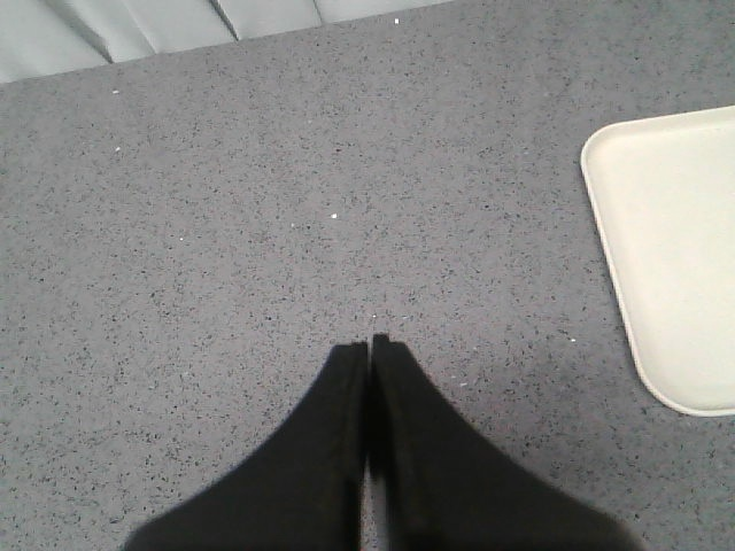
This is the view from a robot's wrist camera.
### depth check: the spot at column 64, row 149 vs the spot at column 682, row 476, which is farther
Looks like the spot at column 64, row 149.

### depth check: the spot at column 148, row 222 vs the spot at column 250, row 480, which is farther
Looks like the spot at column 148, row 222.

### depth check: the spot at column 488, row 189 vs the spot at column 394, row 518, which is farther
Looks like the spot at column 488, row 189.

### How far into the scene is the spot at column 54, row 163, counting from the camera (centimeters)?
Roughly 55 centimeters.

